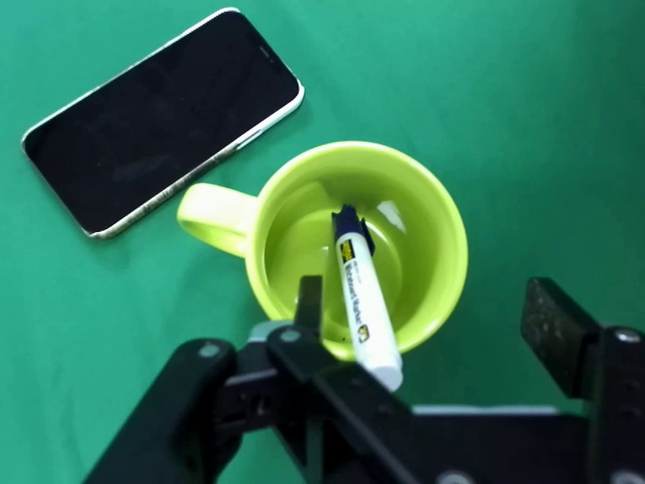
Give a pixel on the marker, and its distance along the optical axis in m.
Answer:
(369,302), 0.185 m

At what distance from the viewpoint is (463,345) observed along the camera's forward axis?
276 millimetres

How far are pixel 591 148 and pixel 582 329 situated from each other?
220 millimetres

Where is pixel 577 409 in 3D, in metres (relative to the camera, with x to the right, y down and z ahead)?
(0.144, 0.094, 0.273)

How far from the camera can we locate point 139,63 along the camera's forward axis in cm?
28.7

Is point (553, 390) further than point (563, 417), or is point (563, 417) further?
point (553, 390)

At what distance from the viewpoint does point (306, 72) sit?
30.0cm

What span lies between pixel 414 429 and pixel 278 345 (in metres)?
0.05

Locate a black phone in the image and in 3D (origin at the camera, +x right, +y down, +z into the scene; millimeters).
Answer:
(164, 121), at (-89, -68, 282)

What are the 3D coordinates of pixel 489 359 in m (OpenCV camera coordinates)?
(0.094, 0.066, 0.275)

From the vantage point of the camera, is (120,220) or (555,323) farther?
(120,220)

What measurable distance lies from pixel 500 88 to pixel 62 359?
296 mm

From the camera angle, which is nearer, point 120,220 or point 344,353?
point 344,353

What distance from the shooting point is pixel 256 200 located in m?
0.20

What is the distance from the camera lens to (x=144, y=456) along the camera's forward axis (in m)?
0.08

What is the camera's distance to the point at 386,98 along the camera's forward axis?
0.30 meters

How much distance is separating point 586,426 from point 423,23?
0.28 meters

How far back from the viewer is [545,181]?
29.8 cm

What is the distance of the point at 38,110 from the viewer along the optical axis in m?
0.28
